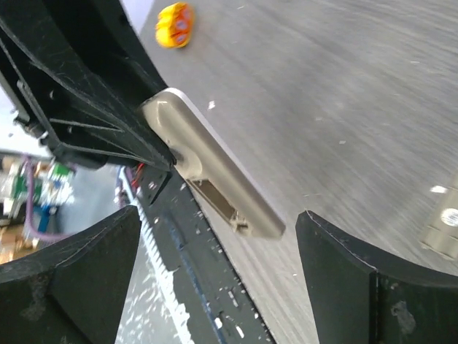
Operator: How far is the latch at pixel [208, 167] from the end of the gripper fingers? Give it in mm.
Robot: 51
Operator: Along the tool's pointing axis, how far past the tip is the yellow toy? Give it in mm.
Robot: 387
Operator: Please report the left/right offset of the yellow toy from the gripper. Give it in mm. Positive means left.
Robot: 69
